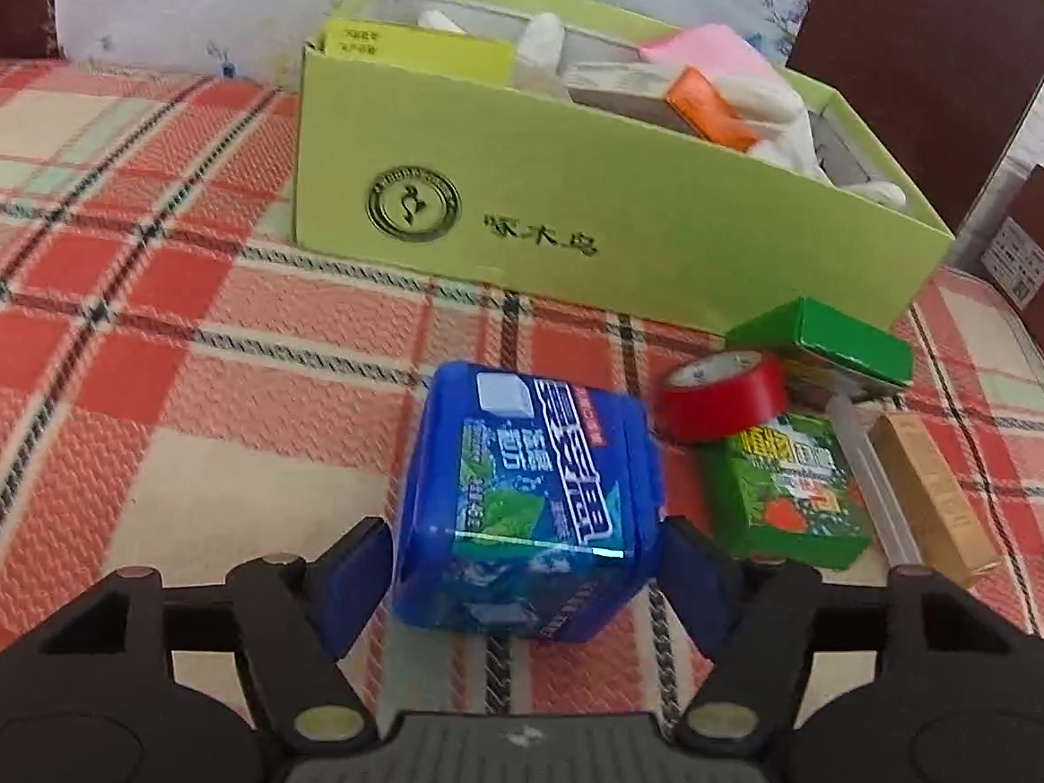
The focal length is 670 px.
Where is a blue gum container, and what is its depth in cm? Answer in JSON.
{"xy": [530, 500], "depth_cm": 13.8}
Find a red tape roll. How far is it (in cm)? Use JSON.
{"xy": [723, 393], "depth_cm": 21.9}
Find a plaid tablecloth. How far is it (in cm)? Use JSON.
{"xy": [41, 317], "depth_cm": 19.8}
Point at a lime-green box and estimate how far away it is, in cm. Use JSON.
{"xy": [606, 218], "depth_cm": 24.6}
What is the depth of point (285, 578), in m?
0.098
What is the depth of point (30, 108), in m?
0.284
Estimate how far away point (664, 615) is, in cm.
19.0
